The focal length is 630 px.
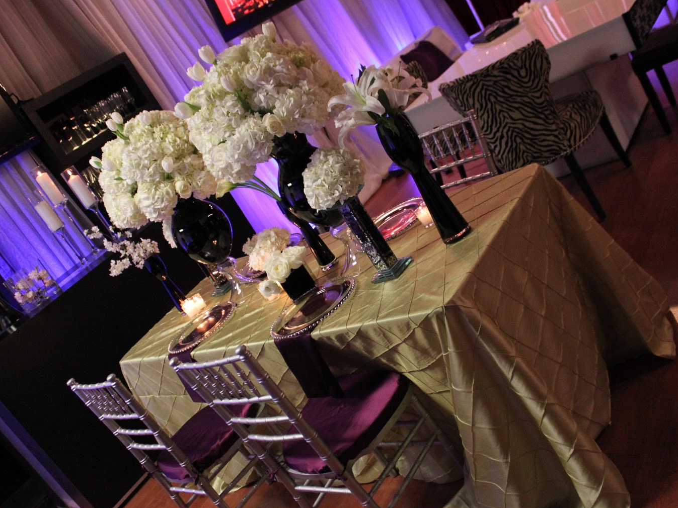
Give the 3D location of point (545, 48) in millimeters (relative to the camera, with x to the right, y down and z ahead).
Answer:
(1067, -1064, 3270)

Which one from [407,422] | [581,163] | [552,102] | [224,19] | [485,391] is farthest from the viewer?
[224,19]

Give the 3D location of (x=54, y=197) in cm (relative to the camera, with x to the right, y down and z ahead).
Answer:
(-160, -32, 355)

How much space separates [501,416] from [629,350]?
78 cm

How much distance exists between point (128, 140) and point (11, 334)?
143cm

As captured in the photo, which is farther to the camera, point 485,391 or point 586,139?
point 586,139

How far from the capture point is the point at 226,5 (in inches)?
202

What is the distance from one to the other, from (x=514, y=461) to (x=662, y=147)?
260cm

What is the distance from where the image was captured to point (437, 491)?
2129mm

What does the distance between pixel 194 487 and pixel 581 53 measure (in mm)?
2831

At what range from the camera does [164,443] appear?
2126mm

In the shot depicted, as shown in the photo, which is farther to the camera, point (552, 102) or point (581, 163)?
point (581, 163)

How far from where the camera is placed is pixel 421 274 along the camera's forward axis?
67.4 inches

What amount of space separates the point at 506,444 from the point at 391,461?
398 millimetres

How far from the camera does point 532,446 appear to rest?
1.64m

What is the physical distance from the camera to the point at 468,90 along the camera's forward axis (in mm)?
3010

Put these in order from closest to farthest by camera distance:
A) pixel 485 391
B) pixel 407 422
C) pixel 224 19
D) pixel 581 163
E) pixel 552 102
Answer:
pixel 485 391
pixel 407 422
pixel 552 102
pixel 581 163
pixel 224 19

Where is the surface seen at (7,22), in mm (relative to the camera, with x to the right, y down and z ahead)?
(-2133, -1493, 4065)

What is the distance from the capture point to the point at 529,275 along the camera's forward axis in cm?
173

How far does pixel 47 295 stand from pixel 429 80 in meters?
3.46

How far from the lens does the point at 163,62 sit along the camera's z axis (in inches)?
192

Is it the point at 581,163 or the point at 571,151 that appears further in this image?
the point at 581,163

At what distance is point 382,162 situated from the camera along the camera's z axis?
6177mm
